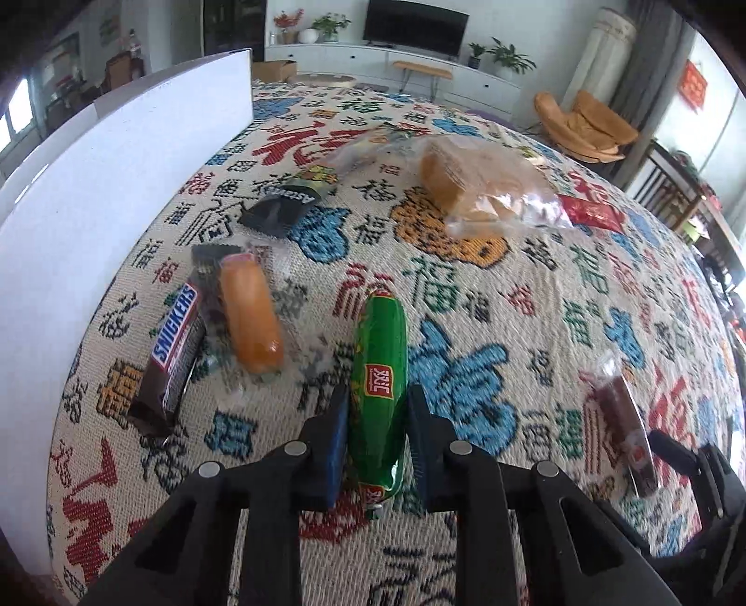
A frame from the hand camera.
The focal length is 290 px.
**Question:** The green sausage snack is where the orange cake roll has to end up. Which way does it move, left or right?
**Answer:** right

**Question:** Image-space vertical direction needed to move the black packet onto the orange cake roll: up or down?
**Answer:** down

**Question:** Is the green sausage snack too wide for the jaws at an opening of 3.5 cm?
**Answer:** no

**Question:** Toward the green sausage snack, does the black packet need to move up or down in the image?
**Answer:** down

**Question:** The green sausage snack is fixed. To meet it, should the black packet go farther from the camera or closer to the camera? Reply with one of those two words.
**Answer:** closer

